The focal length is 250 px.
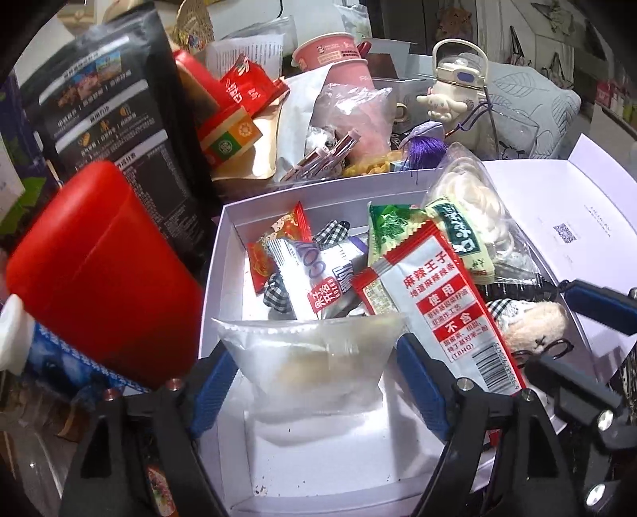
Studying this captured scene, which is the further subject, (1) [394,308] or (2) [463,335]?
(1) [394,308]

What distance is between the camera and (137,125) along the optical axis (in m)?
0.122

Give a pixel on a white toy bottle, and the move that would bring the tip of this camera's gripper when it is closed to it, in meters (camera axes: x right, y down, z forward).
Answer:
(458, 92), offset (0.209, -0.296, 0.114)

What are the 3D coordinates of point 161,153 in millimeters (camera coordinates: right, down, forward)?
(-122, -91, 148)

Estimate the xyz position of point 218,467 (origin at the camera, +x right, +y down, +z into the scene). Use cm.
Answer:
(-4.9, 9.8, 8.4)

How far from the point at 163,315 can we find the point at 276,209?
0.125 meters

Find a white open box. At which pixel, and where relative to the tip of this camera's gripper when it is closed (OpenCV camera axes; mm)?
(217, 255), offset (-70, -44, 32)

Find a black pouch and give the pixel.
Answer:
(112, 103)

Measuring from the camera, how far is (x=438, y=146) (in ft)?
0.636

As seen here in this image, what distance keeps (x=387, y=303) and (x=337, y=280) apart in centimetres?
3.1

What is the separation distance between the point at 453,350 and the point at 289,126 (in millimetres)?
241

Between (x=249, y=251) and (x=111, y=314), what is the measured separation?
0.446ft

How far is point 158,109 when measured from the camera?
12.8 centimetres

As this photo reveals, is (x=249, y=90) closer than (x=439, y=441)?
No

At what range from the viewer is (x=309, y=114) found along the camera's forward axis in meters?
0.207

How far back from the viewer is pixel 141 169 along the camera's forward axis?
14.1 cm

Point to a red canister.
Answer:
[104,275]

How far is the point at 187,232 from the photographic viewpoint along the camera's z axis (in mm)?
197

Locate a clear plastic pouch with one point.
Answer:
(315, 358)

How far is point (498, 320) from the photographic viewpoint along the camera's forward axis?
0.326ft

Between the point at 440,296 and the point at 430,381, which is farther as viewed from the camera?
the point at 440,296

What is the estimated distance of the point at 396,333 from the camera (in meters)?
0.101
